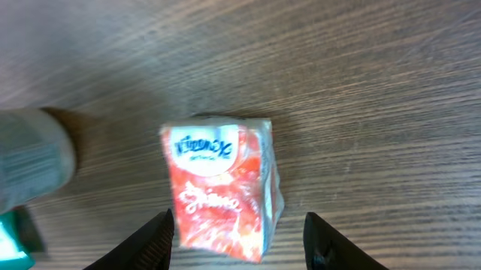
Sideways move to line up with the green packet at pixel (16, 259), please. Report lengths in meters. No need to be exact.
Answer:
0.21 meters left.
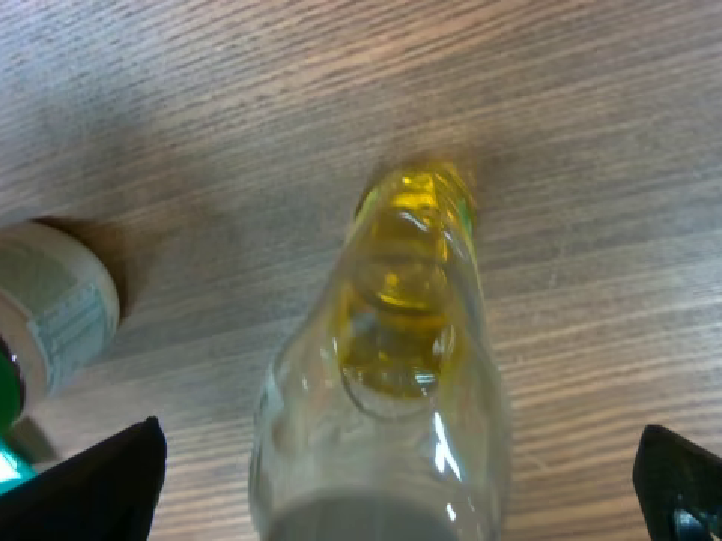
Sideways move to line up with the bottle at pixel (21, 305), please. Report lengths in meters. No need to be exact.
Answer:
0.13 meters left.
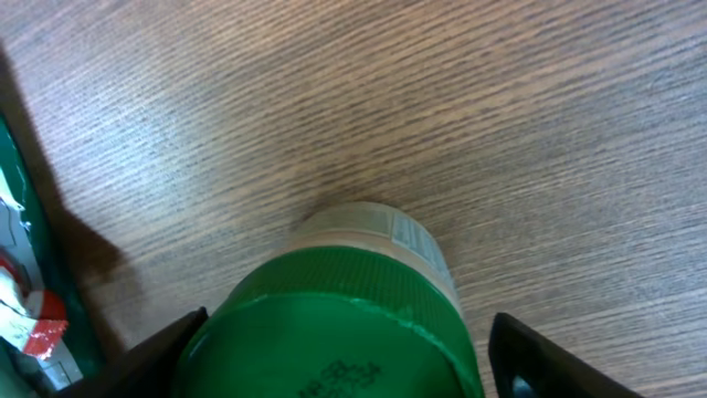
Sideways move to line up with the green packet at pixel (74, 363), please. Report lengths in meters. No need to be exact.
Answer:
0.13 meters left.
